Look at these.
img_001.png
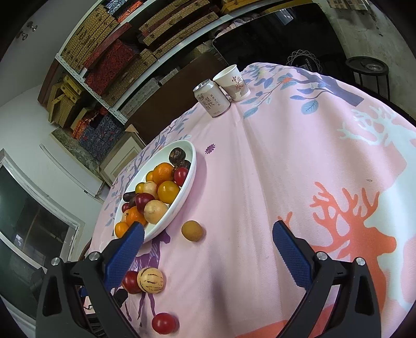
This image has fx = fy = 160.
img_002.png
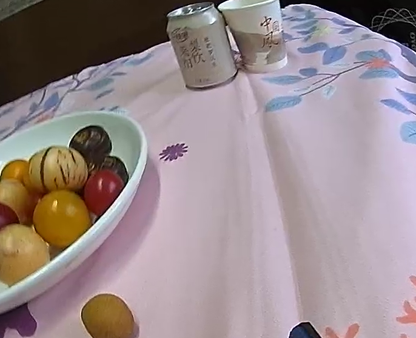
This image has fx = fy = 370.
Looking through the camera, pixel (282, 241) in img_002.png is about 208 millimeters away.
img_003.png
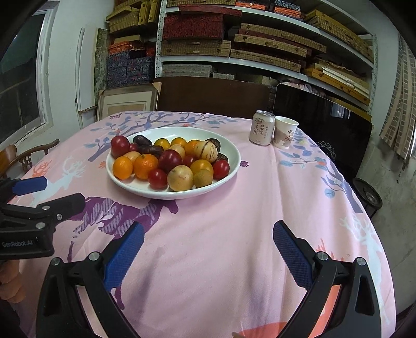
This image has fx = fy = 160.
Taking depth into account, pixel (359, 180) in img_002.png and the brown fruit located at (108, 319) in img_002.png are 168 millimeters apart.
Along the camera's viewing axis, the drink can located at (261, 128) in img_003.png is 404 millimeters out.
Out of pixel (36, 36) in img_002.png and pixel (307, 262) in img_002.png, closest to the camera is pixel (307, 262) in img_002.png.
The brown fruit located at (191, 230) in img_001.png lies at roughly 189 millimeters from the camera.
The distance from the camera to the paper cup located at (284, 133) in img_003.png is 400 millimeters.
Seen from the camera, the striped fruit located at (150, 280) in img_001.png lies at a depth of 169 millimeters.
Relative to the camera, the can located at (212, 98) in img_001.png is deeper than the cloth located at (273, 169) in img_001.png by 177 millimeters.
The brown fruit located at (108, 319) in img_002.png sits 169 millimeters from the camera.
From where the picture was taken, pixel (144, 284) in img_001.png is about 166 millimeters away.
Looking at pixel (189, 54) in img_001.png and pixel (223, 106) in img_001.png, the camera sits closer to pixel (223, 106) in img_001.png.
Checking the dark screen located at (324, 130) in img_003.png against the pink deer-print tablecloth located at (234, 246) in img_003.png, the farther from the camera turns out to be the dark screen.
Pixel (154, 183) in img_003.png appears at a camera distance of 231 millimeters.
